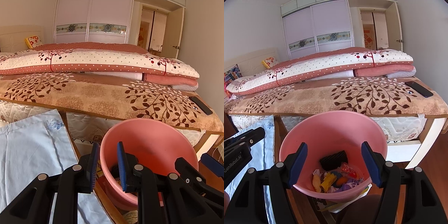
Seen from the camera, the tan leaf-patterned blanket at (88, 97) lies at a depth of 40.6 cm.
Measured from the camera, the blue cloth at (13, 154) is 18.2 cm away.
Checking the spot at (72, 34) against the spot at (141, 83), the one with less depth is the spot at (141, 83).
The spot at (84, 119) sits 42.4 cm from the camera.
